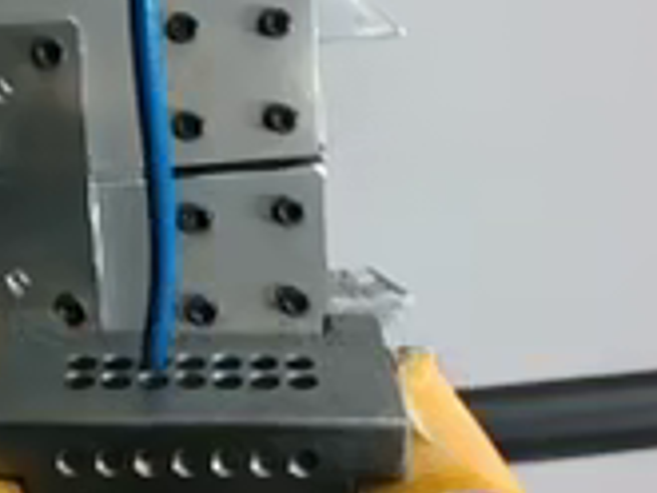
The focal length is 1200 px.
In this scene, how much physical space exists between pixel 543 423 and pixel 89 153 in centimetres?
19.8

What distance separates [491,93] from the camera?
16.56 inches

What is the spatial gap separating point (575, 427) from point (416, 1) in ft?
0.55

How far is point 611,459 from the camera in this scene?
46.2 centimetres

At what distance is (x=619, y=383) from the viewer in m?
0.46

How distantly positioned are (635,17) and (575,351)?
12.1 centimetres

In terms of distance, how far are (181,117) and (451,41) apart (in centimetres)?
10.0

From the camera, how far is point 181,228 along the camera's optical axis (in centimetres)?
38.0

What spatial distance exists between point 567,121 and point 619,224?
0.141 feet

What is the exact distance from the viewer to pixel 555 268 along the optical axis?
0.44 metres

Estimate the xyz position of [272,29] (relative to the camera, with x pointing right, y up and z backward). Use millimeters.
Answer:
(-18, 69, -379)

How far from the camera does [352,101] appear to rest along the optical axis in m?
0.41

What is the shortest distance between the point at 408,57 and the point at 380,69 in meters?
0.01

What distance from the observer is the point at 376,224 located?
0.42 metres

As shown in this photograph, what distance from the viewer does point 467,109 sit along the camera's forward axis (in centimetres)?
41.9

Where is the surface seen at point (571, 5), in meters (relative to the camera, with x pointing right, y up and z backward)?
(0.082, 0.082, -0.422)

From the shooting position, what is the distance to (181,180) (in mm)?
378

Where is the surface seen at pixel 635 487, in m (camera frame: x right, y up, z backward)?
(0.112, -0.089, -0.464)
